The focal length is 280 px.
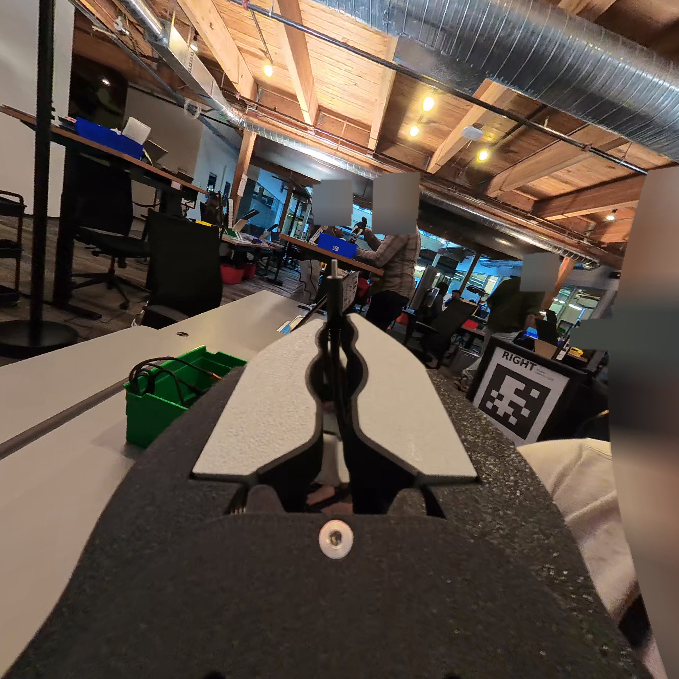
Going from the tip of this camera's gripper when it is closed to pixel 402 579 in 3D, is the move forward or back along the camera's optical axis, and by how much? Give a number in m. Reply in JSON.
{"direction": "back", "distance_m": 0.099}

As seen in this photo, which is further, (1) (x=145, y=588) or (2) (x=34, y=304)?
(2) (x=34, y=304)

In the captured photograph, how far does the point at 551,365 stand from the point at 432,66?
8.288 ft

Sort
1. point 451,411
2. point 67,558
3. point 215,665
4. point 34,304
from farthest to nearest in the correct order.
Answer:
point 34,304
point 67,558
point 451,411
point 215,665

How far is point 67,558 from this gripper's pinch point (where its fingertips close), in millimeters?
385

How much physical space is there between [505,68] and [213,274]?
237.0cm

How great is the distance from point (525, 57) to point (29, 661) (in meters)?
2.850

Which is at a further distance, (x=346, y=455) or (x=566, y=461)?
(x=566, y=461)

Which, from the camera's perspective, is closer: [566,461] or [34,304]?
[566,461]

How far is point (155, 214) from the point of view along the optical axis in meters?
1.255

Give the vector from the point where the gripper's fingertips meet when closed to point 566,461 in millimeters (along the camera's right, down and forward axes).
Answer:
(280, 159, 206)

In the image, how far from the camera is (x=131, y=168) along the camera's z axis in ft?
6.445

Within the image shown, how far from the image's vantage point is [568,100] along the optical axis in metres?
2.035

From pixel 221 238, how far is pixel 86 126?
231.4 cm

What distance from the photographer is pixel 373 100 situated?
4.383 meters

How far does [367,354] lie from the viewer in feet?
0.333

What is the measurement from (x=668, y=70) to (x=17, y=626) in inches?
133.70

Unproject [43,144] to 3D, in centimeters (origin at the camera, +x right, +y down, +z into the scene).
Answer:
(-140.5, -92.5, 135.1)

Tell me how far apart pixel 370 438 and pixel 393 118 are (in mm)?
5876

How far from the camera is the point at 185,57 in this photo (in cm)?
377.8

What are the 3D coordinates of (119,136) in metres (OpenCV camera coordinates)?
(-1.393, -1.285, 1.802)

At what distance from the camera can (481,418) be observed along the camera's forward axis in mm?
78

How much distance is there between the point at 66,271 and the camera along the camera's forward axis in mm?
2059

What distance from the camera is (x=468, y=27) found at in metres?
1.769

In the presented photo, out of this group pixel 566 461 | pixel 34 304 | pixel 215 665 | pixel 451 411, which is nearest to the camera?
pixel 215 665

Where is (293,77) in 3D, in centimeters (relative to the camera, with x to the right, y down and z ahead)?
(-63.3, -362.6, 393.9)

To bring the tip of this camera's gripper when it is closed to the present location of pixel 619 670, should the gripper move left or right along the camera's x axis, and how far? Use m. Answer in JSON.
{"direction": "right", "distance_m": 0.040}
